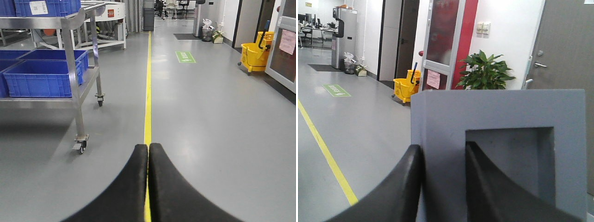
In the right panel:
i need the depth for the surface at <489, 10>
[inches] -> 105.9 in.
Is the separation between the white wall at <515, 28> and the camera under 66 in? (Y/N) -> N.
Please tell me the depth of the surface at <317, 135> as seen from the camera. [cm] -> 223.1 cm.
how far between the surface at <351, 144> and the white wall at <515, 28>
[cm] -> 203.7 cm.
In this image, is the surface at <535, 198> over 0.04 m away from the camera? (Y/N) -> Y.
